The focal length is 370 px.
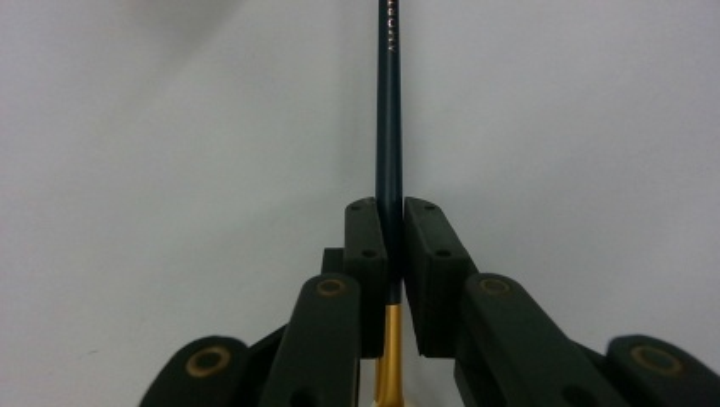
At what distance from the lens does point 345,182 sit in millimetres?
122

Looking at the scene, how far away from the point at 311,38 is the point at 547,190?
3.69 inches

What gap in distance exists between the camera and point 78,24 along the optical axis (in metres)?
0.122

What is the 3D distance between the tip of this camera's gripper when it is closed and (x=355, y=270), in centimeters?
4.5

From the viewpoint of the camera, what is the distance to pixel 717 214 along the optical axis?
0.123m

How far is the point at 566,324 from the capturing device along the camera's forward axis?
0.122m

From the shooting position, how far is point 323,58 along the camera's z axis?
122 mm

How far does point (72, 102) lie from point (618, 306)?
0.194 metres

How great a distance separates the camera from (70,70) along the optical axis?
0.398 ft

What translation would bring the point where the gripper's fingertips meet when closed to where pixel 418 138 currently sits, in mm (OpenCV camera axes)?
(10, -29, 9)

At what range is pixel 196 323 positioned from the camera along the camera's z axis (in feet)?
0.395

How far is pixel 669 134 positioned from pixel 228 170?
148mm

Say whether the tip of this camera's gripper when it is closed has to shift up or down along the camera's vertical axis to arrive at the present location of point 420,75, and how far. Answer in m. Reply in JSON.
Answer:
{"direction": "up", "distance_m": 0.050}

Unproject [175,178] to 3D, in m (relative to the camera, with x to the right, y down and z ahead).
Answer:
(-0.061, -0.008, 0.121)

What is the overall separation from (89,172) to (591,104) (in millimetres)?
169

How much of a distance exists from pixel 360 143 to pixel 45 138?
0.343 ft

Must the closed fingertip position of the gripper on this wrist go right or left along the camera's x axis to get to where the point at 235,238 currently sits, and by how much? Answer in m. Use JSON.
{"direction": "left", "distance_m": 0.051}

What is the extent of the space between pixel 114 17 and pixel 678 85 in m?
0.190

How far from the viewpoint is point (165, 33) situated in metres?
0.122

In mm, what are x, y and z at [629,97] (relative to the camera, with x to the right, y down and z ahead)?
(91, -36, 123)

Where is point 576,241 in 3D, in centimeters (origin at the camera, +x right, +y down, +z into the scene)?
(7.2, 1.3, 12.3)

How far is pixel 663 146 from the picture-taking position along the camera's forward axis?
4.85 inches
